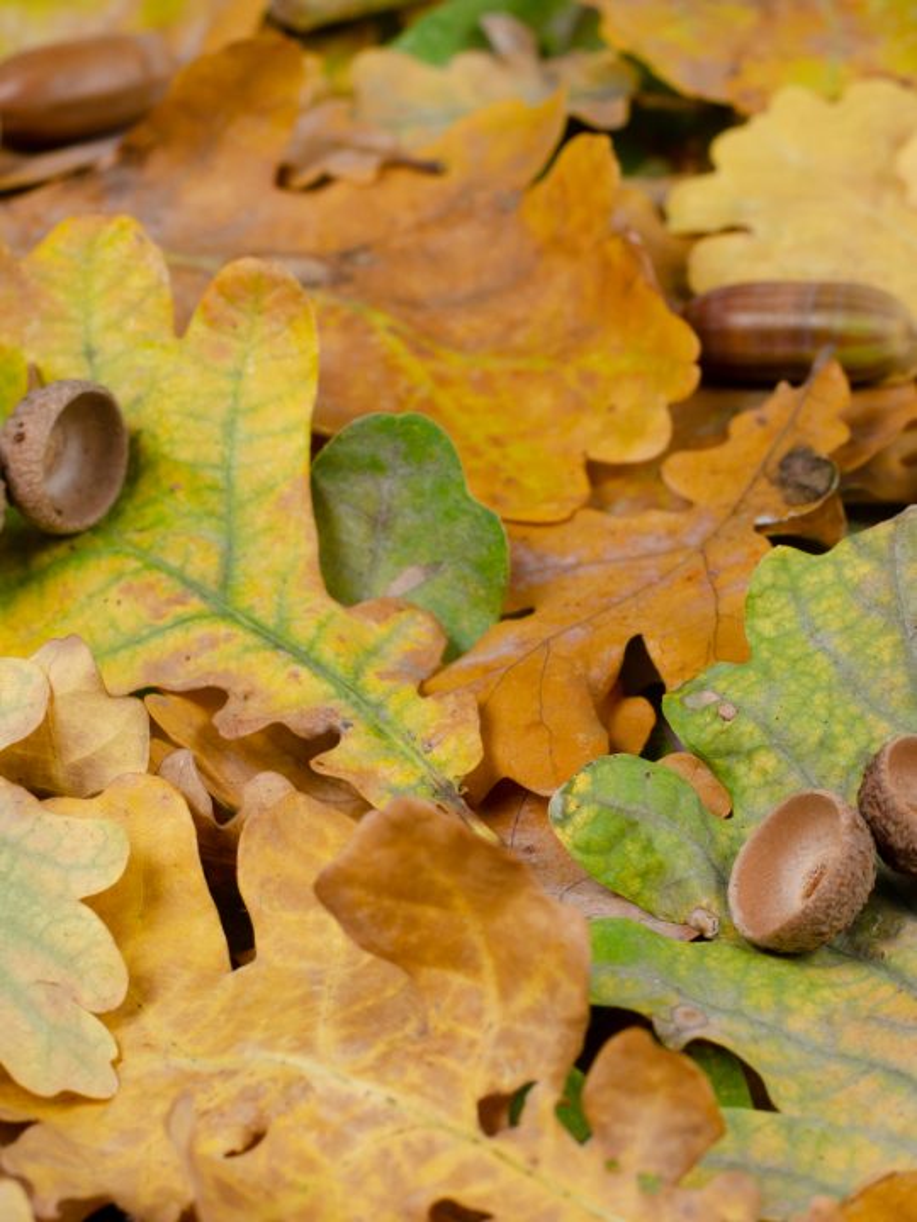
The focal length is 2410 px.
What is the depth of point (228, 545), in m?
0.245
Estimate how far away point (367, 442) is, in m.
0.250
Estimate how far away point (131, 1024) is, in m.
0.206
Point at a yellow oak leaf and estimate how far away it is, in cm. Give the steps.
Pixel: (641, 584)
Opposite edges: (474, 781), (848, 391)
Size in pixels = sqrt((848 - 474)^2 + (781 - 391)^2) = 540 px
Real size: about 5.6 cm
Distance from the camera = focal length * real size / size in pixels = 2410 * 5.6 / 540 = 25.0 cm
